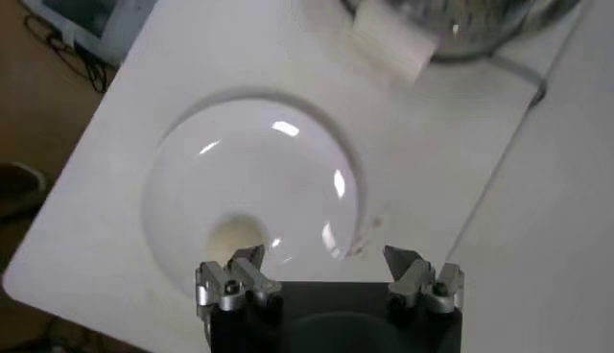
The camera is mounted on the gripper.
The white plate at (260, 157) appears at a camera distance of 476 mm.
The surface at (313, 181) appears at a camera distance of 493 mm.
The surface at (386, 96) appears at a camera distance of 505 mm.
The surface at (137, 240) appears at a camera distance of 461 mm.
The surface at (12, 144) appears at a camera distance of 1007 mm.
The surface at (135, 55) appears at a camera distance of 441 mm.
